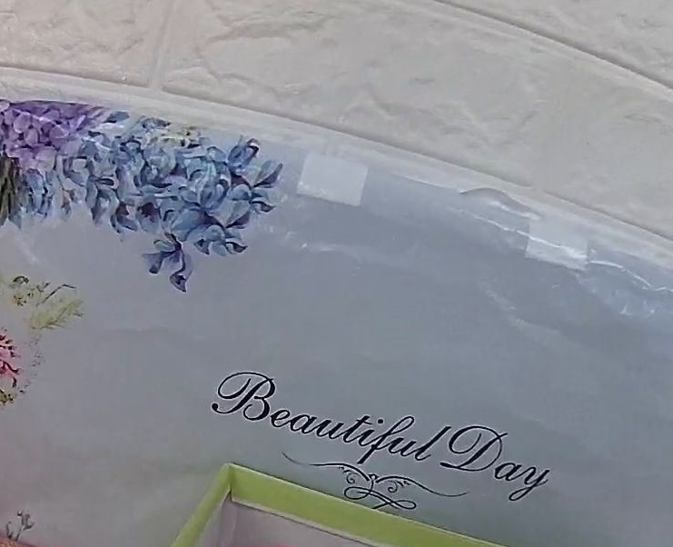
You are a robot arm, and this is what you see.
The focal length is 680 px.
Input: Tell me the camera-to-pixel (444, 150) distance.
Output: roughly 32.1 cm
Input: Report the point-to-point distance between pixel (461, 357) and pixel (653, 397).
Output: roughly 10.1 cm
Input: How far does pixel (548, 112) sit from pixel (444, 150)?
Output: roughly 5.4 cm
